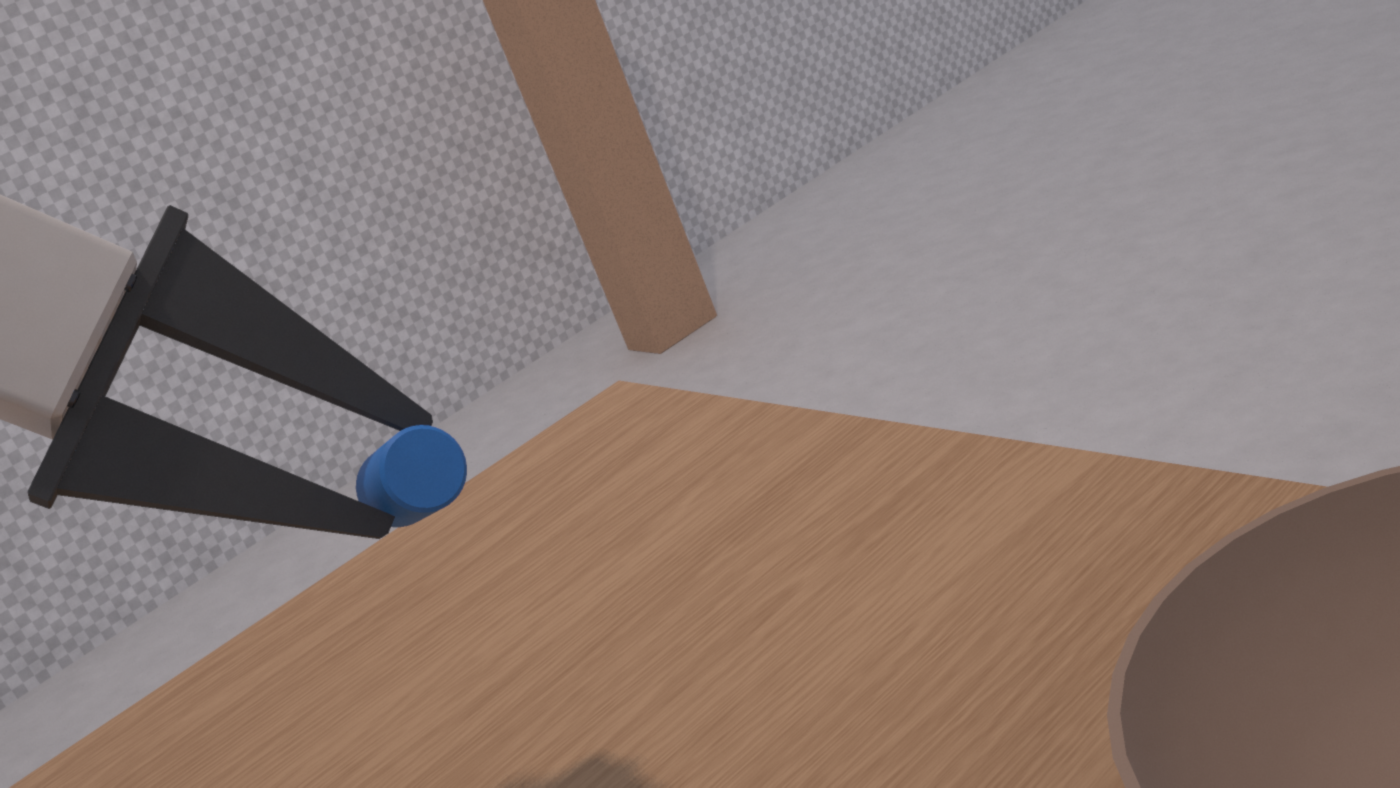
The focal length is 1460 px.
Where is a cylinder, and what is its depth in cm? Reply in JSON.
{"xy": [413, 474], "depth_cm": 39.9}
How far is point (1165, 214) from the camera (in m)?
3.151
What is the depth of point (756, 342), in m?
3.341
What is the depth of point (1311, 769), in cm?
35.2
